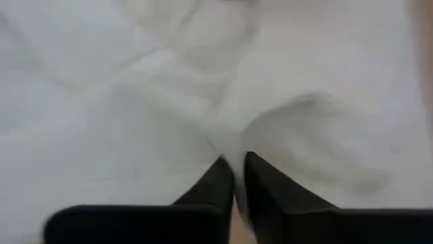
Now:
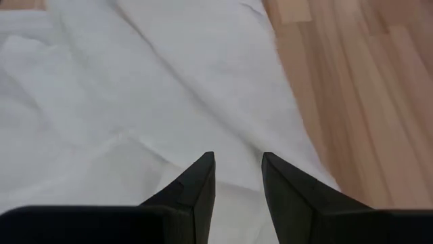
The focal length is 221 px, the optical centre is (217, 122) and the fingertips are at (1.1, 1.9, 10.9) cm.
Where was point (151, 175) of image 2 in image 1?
[173, 132]
